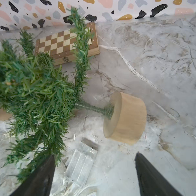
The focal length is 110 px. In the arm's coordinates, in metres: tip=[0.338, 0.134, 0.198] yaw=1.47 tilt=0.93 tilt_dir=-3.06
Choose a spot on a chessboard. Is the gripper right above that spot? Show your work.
Chessboard: at (62, 42)
Where the gripper would land: (114, 155)
Gap right in the picture ≈ -0.157 m
Gap up in the picture ≈ 0.341 m
Picture right, in the arm's axes = (cos(yaw), sin(yaw)) = (cos(1.47), sin(1.47)) = (0.101, 0.995)
Picture up, in the arm's axes = (-sin(yaw), cos(yaw)) = (-0.995, 0.101)
Move = gap right * picture right + gap up * picture up = -0.157 * (0.101, 0.995) + 0.341 * (-0.995, 0.101) = (-0.355, -0.122) m
Goal = tip + move = (0.338, 0.134) + (-0.355, -0.122) = (-0.017, 0.012) m
Length of the move = sqrt((-0.355)^2 + (-0.122)^2) = 0.375 m
Lined up (within 0.02 m)? 0.375 >= 0.02, so no
